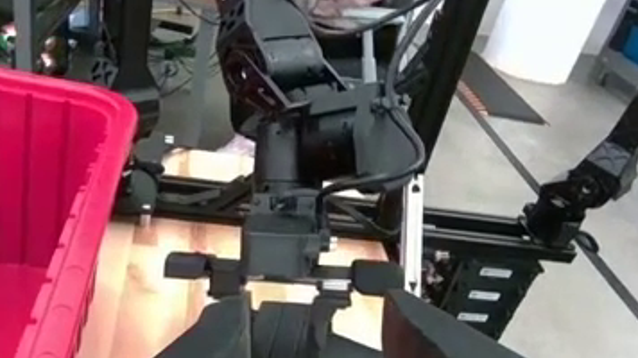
I want to know how far pixel x=126, y=131 is from pixel x=140, y=348.
a: 0.311 m b: 0.208 m c: 0.465 m d: 0.139 m
b: 0.208 m

I'd like the distance from the camera to pixel x=524, y=9.
a: 4.709 m b: 2.581 m
a: 4.709 m

Which is at a greater distance from the camera, pixel x=60, y=124 or pixel x=230, y=219?
a: pixel x=60, y=124 b: pixel x=230, y=219
b: pixel x=230, y=219

How far off is pixel x=581, y=81 from whoever took this picture?
a: 2.976 m b: 5.415 m
b: 5.415 m

In this picture, how far from the camera is pixel x=626, y=235?
a: 3.090 m b: 0.739 m c: 1.511 m
a: 3.090 m

